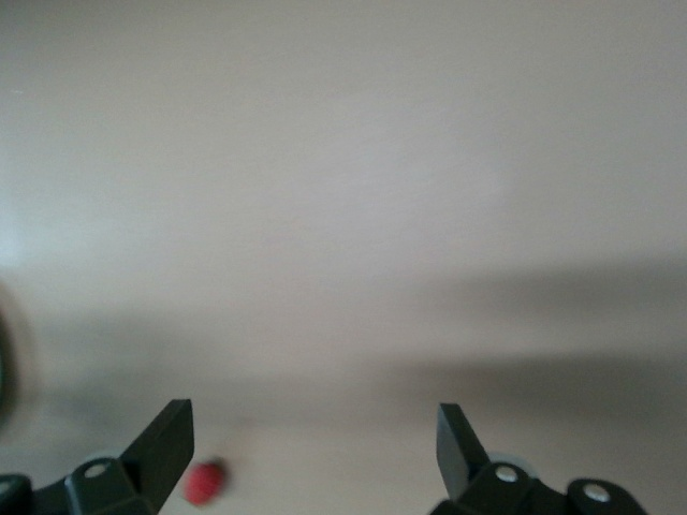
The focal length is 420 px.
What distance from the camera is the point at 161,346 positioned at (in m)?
0.356

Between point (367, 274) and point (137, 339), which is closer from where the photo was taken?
point (367, 274)

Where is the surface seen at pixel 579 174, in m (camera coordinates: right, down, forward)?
(0.139, -0.051, 0.247)

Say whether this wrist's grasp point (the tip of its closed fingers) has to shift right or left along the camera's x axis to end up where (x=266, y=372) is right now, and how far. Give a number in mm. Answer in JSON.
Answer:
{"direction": "left", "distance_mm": 52}

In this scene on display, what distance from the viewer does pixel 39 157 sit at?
37.8 centimetres

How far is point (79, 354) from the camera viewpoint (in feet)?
1.269

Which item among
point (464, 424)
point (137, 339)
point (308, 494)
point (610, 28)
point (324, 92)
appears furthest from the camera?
point (137, 339)

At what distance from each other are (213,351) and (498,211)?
9.59 inches

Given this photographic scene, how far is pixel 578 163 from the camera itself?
0.808 ft

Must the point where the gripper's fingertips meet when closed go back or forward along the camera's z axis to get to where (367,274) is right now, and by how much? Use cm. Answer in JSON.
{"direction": "forward", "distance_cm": 12.9}

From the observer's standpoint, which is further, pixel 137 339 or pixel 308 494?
pixel 137 339

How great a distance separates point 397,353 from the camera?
0.292 m

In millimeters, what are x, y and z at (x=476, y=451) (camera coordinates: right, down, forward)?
(36, 54, 115)

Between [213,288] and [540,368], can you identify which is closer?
[540,368]

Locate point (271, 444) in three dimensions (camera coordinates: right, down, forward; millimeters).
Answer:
(-60, 149, 331)

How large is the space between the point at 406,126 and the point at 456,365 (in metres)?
0.164

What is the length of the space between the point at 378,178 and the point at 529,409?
182mm

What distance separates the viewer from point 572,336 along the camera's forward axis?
10.09 inches

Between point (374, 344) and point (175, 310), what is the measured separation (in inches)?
6.76

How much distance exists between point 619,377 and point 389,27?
265mm

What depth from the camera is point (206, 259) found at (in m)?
0.333

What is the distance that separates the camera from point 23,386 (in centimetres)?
41.5

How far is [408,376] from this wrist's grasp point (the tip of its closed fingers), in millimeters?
140

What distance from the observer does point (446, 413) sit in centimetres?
13.6

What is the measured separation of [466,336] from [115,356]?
307mm

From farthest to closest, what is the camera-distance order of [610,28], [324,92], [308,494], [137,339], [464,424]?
1. [137,339]
2. [308,494]
3. [324,92]
4. [610,28]
5. [464,424]

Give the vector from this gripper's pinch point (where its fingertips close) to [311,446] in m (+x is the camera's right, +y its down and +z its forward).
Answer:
(-0.016, 0.086, 0.156)
